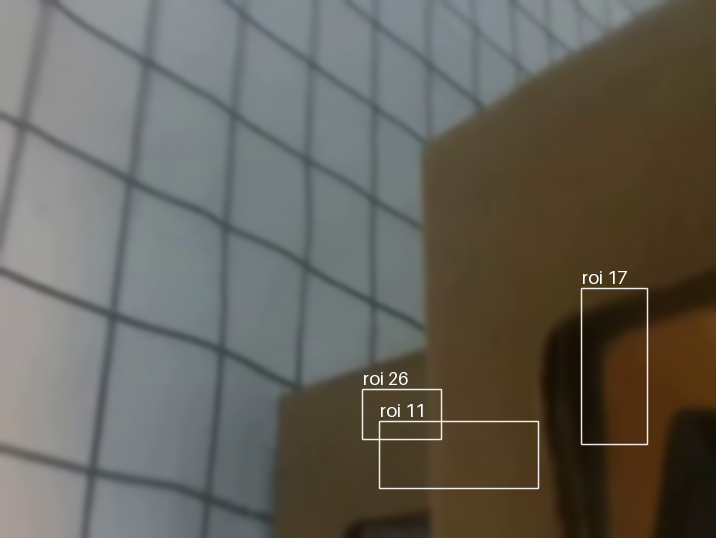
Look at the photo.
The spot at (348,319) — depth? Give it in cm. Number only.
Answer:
41.5
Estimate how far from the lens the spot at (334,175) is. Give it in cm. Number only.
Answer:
44.0
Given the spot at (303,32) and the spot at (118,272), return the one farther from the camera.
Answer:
spot at (303,32)
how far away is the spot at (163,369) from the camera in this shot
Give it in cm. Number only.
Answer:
33.4
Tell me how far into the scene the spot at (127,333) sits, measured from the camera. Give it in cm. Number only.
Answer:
32.8
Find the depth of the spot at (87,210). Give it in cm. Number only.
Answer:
32.9
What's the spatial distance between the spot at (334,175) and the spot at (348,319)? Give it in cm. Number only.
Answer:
6.5
